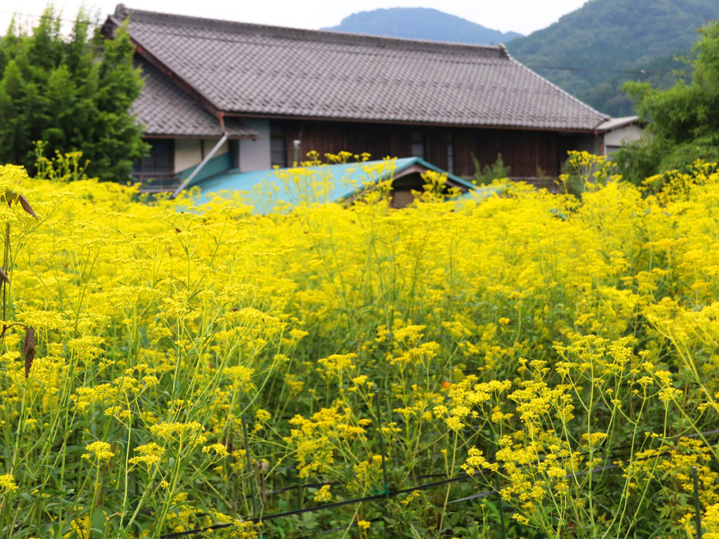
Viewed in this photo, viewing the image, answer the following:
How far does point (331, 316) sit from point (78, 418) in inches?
60.5

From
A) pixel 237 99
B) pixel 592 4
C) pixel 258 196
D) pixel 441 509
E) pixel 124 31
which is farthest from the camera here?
pixel 592 4

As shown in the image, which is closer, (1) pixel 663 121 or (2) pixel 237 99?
(1) pixel 663 121

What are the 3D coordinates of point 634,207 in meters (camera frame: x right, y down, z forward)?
(2.02, -0.46, 5.60)

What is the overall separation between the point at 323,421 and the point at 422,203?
2210 mm

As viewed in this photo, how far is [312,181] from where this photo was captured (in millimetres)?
5869

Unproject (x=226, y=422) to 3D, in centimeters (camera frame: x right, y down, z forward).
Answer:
(-50, 58, 284)

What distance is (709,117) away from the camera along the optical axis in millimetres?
11590

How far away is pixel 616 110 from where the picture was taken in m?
34.5

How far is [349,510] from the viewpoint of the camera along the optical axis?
319cm

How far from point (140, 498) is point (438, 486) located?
1.46 m

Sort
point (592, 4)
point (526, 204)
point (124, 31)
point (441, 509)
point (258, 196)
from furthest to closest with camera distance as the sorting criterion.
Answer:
point (592, 4) > point (124, 31) > point (258, 196) > point (526, 204) > point (441, 509)

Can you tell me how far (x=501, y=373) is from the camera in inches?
141

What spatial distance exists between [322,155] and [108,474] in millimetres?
14859

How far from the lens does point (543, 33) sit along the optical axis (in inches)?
1916

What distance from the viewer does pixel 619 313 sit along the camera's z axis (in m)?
4.06

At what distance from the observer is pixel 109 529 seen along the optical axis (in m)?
2.39

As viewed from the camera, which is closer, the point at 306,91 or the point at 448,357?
the point at 448,357

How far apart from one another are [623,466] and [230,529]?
67.2 inches

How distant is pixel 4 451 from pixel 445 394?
6.28 feet

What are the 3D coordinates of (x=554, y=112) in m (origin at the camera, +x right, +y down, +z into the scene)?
(5.80, -4.67, 22.57)

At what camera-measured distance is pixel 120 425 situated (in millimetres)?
2837

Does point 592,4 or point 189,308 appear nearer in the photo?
point 189,308
